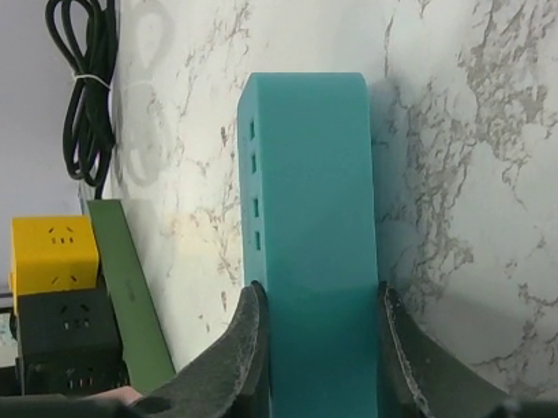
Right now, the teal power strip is 2 in from the gripper tips.
